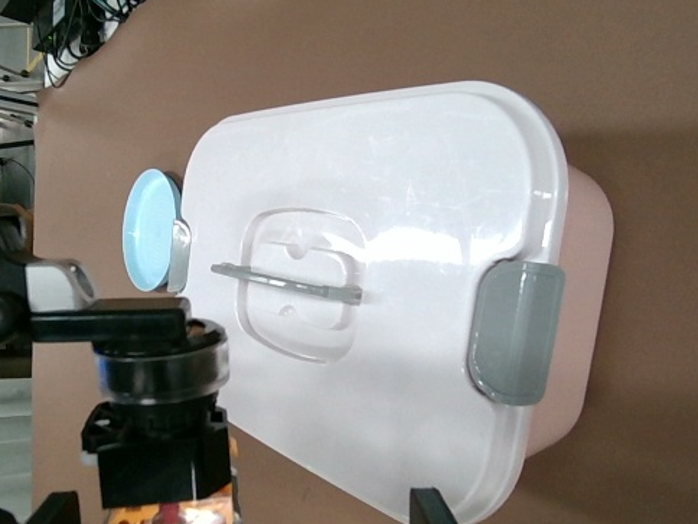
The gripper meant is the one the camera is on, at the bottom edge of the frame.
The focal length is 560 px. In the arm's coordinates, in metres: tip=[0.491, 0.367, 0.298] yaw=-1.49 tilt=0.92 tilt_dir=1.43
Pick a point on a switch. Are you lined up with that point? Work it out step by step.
Switch: pixel (165, 491)
Going straight down, the gripper lands at: (244, 500)
Gap right in the image ~ 0.013 m (as if seen from straight overhead; perspective puts the point's pixel left of the landing spot)
Gap up in the image ~ 0.011 m
Image right, in the arm's axes = (cos(yaw), sin(yaw)) = (cos(-1.49), sin(-1.49)) = (0.081, -0.997)
Image up, in the arm's axes = (-sin(yaw), cos(yaw)) = (0.997, 0.081)
Move = gap right * image right + gap up * image up = 0.013 * (0.081, -0.997) + 0.011 * (0.997, 0.081) = (0.012, -0.012) m
New position = tip + move = (0.491, 0.367) + (0.012, -0.012) = (0.503, 0.355) m
Length of the move = sqrt(0.012**2 + (-0.012)**2) = 0.017 m
Lined up (within 0.02 m)? 0.017 < 0.02, so yes
